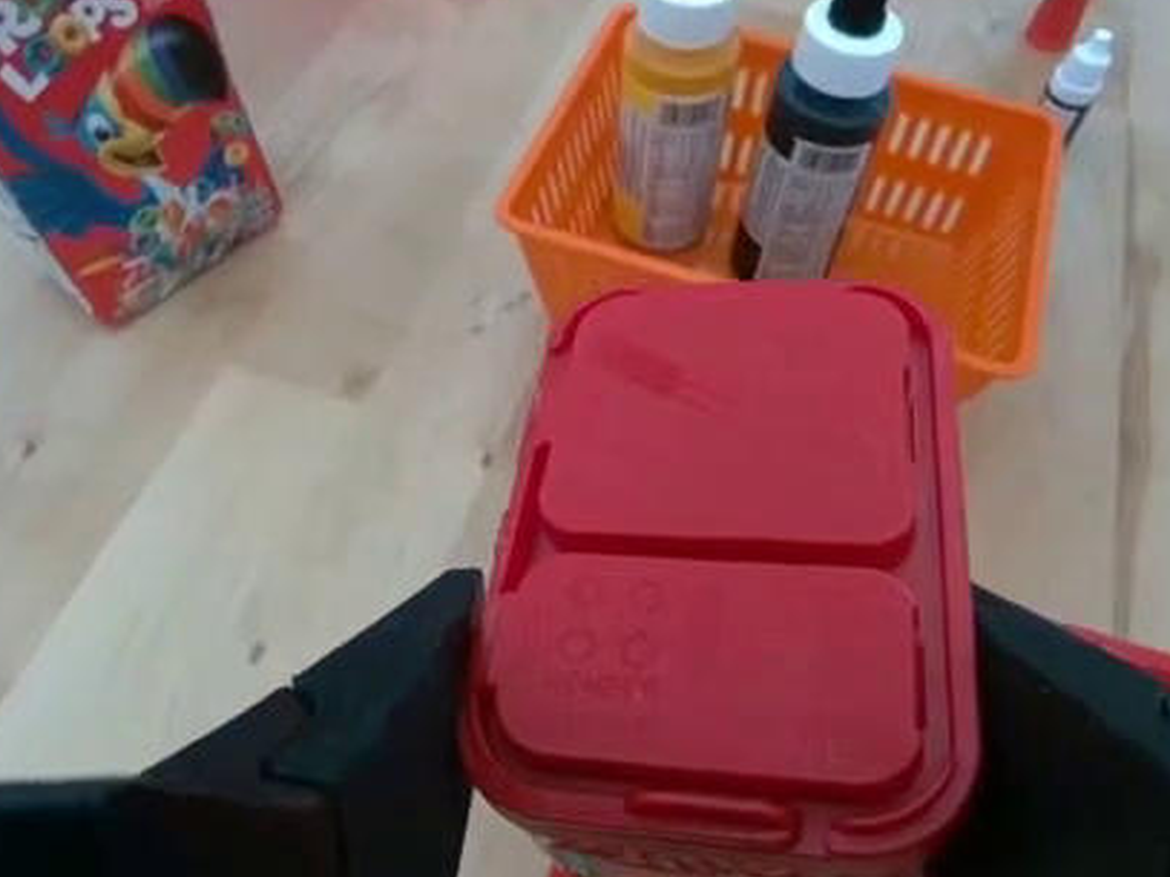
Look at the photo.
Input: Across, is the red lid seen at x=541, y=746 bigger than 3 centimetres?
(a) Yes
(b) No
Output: (a) Yes
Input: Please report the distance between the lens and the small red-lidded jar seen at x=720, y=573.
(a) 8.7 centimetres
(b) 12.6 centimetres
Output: (a) 8.7 centimetres
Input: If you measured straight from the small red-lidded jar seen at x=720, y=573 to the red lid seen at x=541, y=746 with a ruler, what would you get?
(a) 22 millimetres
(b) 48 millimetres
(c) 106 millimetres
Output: (a) 22 millimetres
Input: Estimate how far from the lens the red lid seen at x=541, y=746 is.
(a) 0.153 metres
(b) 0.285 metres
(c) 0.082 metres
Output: (c) 0.082 metres
